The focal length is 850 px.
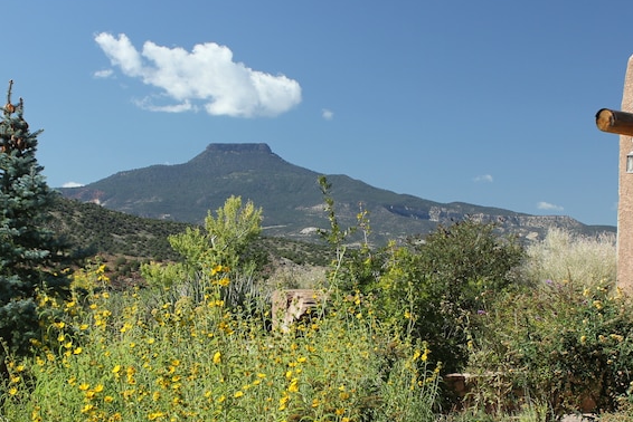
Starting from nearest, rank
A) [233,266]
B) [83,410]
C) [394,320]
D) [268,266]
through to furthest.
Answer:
[83,410]
[394,320]
[233,266]
[268,266]

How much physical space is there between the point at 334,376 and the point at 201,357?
88 centimetres

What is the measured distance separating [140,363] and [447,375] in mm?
4125

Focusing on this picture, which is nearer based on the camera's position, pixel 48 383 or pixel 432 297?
pixel 48 383

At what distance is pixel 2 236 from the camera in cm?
745

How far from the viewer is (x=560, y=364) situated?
300 inches

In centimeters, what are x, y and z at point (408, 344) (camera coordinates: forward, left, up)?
(692, -75, -109)

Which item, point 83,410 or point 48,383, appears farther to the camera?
point 48,383

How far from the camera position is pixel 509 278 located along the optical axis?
1509 cm

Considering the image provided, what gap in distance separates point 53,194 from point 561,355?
4866 mm

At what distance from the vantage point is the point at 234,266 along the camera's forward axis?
40.1 ft

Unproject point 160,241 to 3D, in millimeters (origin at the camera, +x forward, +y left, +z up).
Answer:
(37609, 6893, -1373)

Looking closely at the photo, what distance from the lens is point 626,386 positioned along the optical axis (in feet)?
24.9

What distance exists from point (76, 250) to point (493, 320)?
421 centimetres

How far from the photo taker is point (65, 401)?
18.1 ft

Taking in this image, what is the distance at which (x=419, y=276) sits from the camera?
361 inches

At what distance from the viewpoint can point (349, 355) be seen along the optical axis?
5.89 meters

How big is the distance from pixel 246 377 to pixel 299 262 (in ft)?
81.1

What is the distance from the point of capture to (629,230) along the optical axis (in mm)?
10044

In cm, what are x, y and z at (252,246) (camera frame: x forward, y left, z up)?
(1768, 134, -74)

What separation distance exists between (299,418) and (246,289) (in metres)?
7.57

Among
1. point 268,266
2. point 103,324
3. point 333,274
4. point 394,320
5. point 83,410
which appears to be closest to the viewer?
point 83,410

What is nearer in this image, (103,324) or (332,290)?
(103,324)
